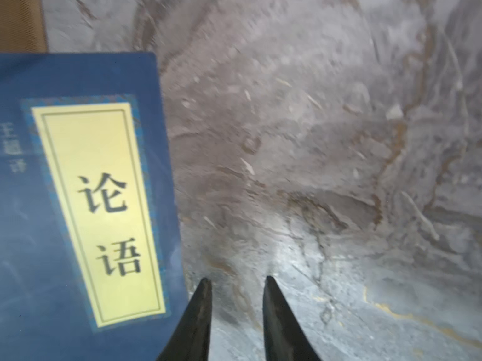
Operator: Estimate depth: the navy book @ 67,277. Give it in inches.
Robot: About 3.6 in.
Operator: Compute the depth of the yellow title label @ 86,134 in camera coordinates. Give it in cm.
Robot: Estimated at 7.9 cm.
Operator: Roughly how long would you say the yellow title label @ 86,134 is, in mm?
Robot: Estimated 92 mm.
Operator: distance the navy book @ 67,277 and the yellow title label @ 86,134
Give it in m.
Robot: Looks like 0.059 m.
